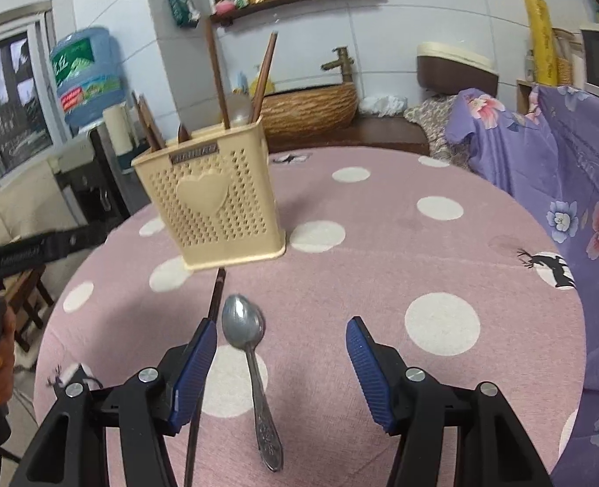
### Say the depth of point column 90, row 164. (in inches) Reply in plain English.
I'd say 27.0in.

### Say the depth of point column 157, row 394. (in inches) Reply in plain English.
I'd say 2.6in.

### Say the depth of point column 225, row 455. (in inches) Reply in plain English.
I'd say 5.5in.

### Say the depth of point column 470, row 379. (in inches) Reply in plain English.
I'd say 6.1in.

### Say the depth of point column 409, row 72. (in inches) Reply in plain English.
I'd say 33.6in.

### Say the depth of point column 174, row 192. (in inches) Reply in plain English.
I'd say 10.2in.

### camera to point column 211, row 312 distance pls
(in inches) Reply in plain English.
Close to 10.0in.

